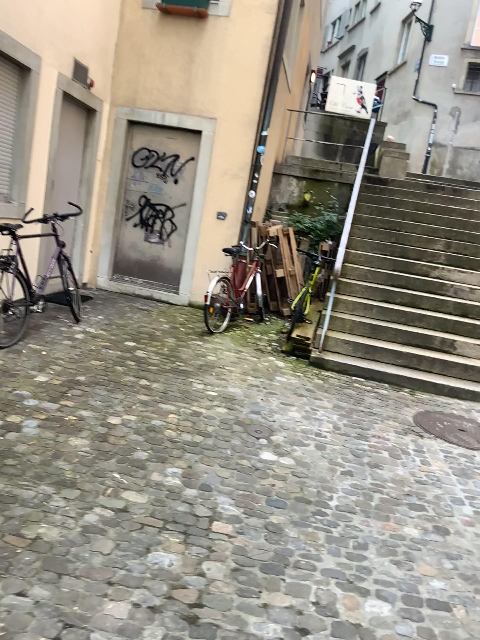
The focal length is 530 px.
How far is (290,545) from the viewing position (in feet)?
7.90

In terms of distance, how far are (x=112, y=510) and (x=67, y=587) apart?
50 centimetres

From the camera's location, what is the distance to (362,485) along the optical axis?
3.04m

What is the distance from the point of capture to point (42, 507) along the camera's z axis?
2418mm

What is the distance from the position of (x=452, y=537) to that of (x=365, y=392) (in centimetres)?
205

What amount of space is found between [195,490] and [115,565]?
67 cm

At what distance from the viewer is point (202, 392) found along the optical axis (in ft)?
13.2

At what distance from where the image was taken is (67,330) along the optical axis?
4.91 metres

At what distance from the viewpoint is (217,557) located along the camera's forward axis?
7.40 feet

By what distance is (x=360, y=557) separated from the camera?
2.39 meters

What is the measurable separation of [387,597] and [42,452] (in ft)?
6.07

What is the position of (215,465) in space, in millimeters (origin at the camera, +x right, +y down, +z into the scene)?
(-137, 862, 3014)

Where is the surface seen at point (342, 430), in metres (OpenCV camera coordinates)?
(0.73, 0.83, 3.78)

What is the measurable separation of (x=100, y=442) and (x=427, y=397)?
119 inches

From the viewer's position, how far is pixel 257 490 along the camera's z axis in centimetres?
282

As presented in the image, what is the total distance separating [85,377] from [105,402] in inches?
17.4

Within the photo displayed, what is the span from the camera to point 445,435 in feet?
13.0

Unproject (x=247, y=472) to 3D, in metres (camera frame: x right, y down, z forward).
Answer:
(0.05, 0.90, 2.99)
